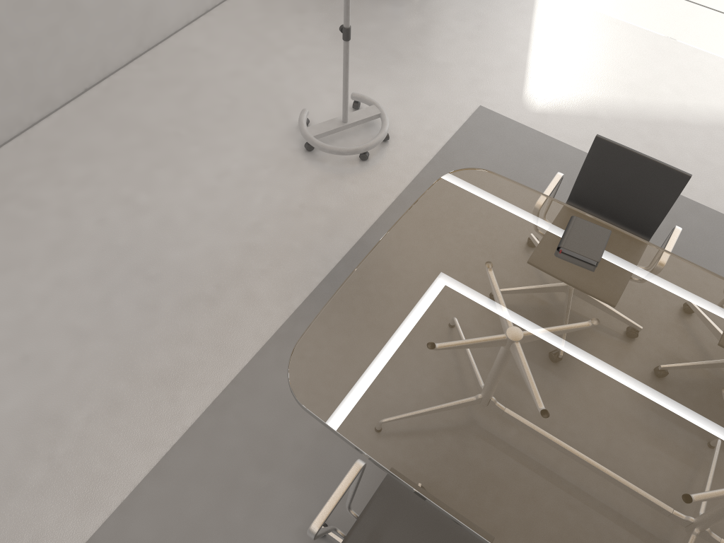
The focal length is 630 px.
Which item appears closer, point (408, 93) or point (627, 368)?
point (627, 368)

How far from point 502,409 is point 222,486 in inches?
48.6

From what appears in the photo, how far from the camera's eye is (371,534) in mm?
2076

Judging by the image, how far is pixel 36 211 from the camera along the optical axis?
340 cm

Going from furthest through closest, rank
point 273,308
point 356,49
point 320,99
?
point 356,49 → point 320,99 → point 273,308

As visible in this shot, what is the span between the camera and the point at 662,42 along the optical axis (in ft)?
14.9

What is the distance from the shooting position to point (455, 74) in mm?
4229

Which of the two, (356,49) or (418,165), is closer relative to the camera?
(418,165)

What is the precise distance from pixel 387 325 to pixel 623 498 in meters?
0.91

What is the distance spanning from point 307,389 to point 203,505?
2.82 feet

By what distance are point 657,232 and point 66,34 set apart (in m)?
3.58

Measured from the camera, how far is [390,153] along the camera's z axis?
3.76 metres

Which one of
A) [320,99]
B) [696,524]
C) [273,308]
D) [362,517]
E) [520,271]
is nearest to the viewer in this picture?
[696,524]

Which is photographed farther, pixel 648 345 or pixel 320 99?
pixel 320 99

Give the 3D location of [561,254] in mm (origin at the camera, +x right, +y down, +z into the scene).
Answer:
(772, -67, 2424)

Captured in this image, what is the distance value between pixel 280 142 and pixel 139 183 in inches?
33.4

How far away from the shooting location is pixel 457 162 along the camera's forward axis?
3722mm

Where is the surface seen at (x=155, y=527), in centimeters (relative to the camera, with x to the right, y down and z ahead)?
(-81, 101, 247)

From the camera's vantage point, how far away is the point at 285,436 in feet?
8.86

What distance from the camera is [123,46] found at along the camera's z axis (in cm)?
407

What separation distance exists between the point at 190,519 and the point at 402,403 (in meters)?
1.08

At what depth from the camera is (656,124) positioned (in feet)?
13.1

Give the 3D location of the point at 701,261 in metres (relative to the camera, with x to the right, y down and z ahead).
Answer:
(1.81, -0.05, 3.35)
